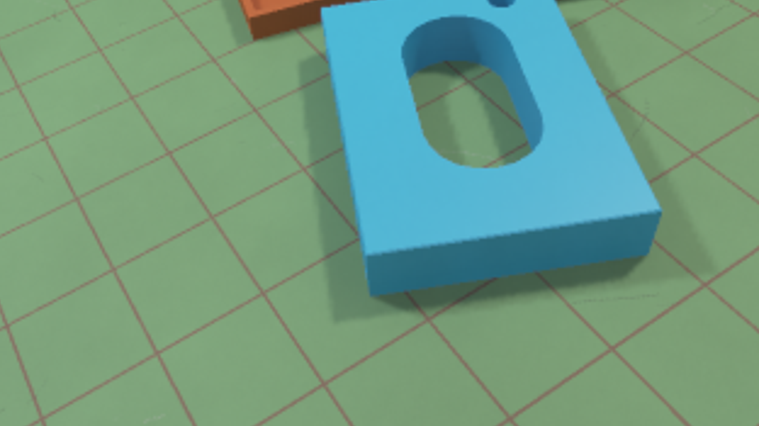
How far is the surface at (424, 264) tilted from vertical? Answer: 0°
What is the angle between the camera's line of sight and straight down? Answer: 38°
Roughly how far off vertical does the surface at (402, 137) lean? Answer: 90°
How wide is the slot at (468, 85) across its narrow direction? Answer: 0.04 meters
